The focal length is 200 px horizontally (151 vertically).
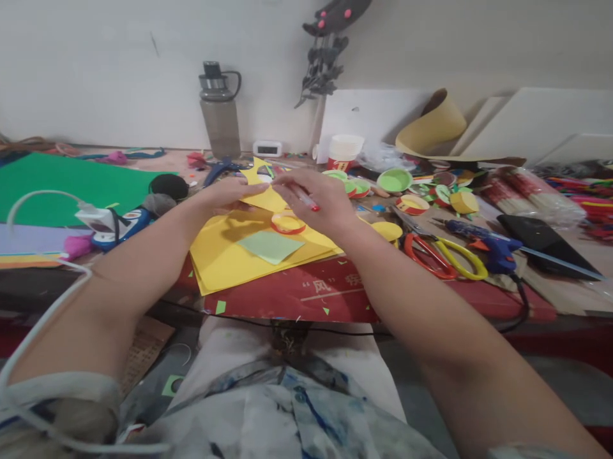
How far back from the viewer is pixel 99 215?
0.23 m

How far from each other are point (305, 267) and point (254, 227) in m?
0.13

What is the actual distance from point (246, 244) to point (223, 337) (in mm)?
311

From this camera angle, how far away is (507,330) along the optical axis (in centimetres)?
32.2

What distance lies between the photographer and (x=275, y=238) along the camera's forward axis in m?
0.33

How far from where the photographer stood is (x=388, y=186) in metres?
0.49

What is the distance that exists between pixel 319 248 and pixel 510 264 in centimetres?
26.5

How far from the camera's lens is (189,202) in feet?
0.85

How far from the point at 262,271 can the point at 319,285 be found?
8.2 cm

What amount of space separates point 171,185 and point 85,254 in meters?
0.22

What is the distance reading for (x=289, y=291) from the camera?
26.3 cm

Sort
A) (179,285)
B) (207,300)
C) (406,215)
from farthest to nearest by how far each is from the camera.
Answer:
(406,215), (179,285), (207,300)

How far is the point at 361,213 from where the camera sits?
0.43m

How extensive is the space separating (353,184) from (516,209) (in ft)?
1.10

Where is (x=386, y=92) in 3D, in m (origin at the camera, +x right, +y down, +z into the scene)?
(0.176, -0.417, 0.513)

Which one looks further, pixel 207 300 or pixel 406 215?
pixel 406 215

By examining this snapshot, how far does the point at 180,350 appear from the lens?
77.3cm

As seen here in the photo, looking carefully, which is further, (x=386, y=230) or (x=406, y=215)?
(x=406, y=215)

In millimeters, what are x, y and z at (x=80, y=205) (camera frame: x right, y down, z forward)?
(-294, -42, 216)

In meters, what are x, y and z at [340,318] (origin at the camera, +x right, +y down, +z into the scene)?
(0.041, 0.150, 0.265)

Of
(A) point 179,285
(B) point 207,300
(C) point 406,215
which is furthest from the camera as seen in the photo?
(C) point 406,215

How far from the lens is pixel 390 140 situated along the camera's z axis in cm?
55.2
